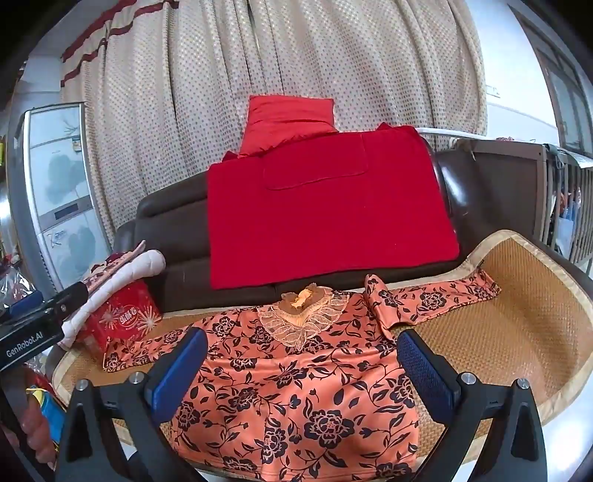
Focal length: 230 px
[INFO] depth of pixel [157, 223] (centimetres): 82.1
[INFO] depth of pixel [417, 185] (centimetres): 66.4
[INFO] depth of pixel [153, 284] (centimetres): 73.0
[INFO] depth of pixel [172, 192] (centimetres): 82.4
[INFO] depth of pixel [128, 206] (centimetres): 99.6
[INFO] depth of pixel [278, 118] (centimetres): 82.3
